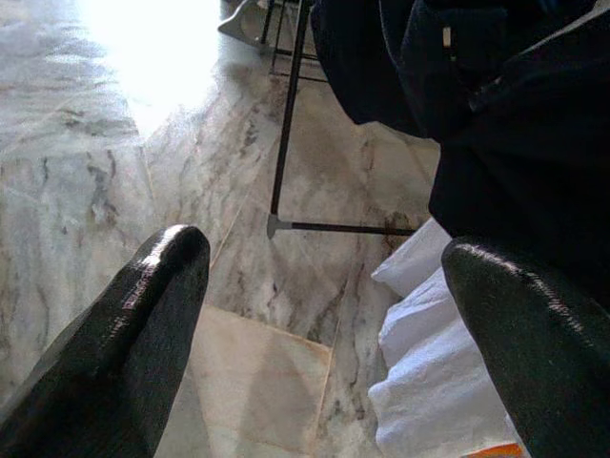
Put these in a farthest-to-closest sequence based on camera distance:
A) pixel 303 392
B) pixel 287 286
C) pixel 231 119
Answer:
pixel 231 119, pixel 287 286, pixel 303 392

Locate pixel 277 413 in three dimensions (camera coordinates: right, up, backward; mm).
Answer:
(-61, -343, -718)

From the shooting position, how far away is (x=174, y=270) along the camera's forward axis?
76 millimetres

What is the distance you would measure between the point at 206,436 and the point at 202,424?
2.1 centimetres

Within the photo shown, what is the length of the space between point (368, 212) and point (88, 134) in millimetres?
759

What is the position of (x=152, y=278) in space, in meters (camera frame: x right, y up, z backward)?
(-0.029, -0.009, -0.071)

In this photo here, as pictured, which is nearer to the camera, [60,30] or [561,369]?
[561,369]

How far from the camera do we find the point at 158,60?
123.9cm

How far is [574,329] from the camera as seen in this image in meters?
0.063

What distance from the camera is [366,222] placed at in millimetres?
1046

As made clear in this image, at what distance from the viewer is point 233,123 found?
1.155 m

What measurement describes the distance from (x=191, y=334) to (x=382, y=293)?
2.869 feet

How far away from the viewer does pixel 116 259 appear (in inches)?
31.81

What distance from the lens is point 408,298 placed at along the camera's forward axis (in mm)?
775

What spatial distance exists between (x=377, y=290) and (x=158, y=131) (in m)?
0.719

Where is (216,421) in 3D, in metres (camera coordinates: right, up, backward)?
(-0.166, -0.341, -0.683)

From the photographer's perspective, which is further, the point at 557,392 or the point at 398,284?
the point at 398,284

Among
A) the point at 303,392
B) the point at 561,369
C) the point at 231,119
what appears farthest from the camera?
the point at 231,119

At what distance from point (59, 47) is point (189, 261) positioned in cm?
140.8

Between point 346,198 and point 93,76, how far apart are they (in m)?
0.811

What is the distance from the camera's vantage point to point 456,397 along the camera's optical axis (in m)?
0.596

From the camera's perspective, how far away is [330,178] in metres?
1.109

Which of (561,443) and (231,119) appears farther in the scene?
(231,119)
